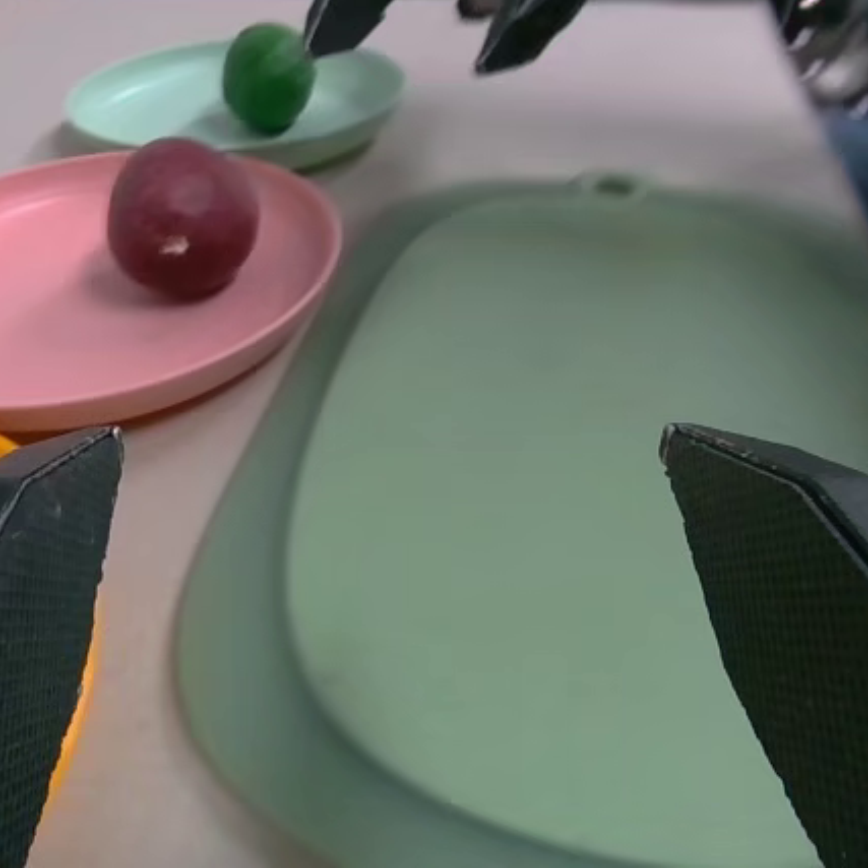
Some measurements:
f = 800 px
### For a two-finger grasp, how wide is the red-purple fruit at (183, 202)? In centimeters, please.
Approximately 5.8 cm

